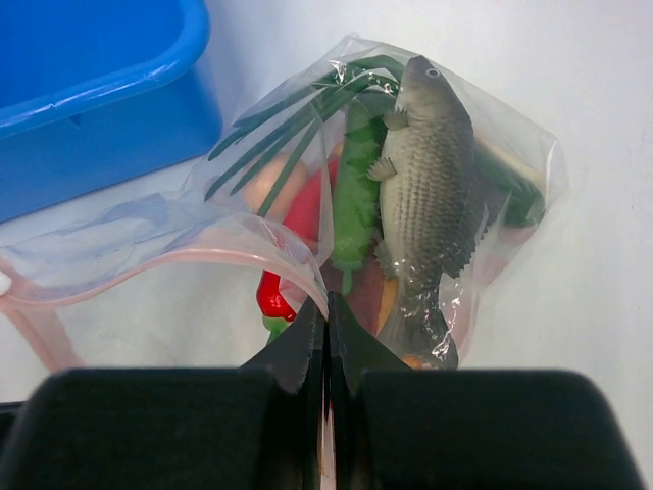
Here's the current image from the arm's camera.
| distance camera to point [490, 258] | 297 millimeters |
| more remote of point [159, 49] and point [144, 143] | point [159, 49] |
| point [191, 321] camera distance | 310 millimeters |
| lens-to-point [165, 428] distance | 31 millimeters |
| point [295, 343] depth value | 95 millimeters |
